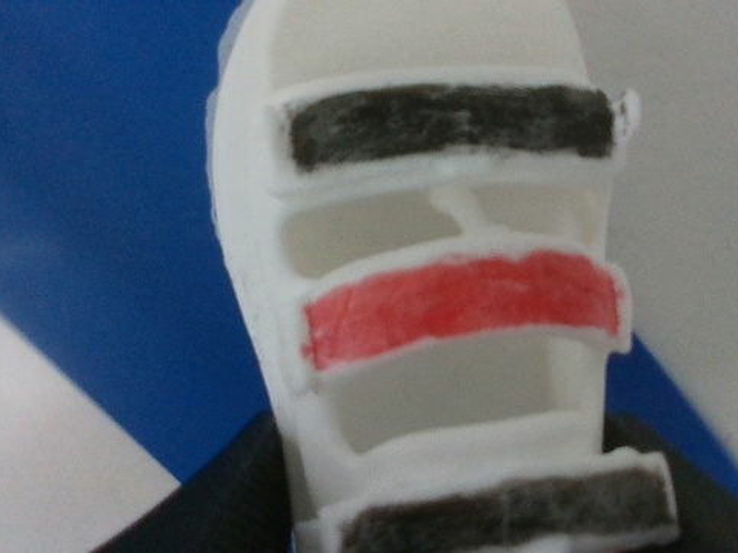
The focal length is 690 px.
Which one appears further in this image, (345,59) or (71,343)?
(71,343)

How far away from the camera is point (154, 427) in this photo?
0.17 m

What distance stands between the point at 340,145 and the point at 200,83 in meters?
0.07

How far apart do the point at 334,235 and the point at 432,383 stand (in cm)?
2.1

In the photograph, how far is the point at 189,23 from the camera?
13.9 centimetres

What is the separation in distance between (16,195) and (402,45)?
0.11 meters

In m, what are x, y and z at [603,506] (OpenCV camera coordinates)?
(0.026, 0.026, 0.077)

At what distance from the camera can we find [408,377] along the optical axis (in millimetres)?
80

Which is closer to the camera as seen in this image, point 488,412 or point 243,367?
point 488,412

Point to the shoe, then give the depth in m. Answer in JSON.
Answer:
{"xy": [449, 292], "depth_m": 0.077}

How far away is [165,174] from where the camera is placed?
15.0 centimetres

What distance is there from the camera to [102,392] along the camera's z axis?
6.74 inches

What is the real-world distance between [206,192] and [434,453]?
3.57 inches

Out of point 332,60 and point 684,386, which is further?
point 684,386

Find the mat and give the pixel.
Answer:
(66, 154)

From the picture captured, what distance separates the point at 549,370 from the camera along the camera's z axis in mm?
81

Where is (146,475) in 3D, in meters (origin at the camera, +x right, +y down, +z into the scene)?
(-0.055, 0.049, 0.177)

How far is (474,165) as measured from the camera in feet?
0.25

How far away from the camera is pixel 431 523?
2.89 inches
